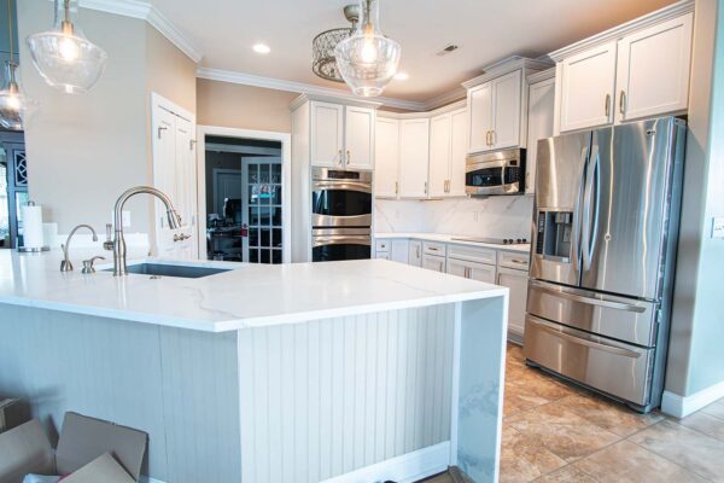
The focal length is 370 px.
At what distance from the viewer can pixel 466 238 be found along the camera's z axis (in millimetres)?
4320

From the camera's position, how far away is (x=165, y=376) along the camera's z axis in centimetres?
141

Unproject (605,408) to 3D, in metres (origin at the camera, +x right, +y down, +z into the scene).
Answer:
(1.55, 1.07, 2.35)

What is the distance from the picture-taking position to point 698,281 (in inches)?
85.1

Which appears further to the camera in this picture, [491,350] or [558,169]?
[558,169]

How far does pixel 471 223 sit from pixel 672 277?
2392mm

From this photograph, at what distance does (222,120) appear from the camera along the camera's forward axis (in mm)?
4094

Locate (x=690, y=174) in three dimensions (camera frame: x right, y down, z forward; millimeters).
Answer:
(1928, -393, 2158)

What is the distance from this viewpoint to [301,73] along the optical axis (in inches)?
161

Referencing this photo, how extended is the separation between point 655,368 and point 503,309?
4.97 feet

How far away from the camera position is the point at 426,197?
4.77 metres

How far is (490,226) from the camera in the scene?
4246mm

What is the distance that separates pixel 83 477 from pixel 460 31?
360 centimetres

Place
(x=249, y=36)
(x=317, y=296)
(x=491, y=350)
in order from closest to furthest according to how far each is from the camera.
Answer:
(x=317, y=296) < (x=491, y=350) < (x=249, y=36)

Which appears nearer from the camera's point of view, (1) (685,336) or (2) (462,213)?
(1) (685,336)

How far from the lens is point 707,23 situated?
80.8 inches

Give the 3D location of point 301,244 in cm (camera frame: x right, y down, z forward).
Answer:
(-71, 4, 430)

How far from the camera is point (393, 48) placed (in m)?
1.88

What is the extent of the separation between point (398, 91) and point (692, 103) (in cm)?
310

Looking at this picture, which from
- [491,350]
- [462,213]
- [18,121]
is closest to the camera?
[491,350]

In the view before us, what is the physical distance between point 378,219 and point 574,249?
2832mm

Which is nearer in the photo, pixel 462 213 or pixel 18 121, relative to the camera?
pixel 18 121

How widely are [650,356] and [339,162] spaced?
3.25 meters
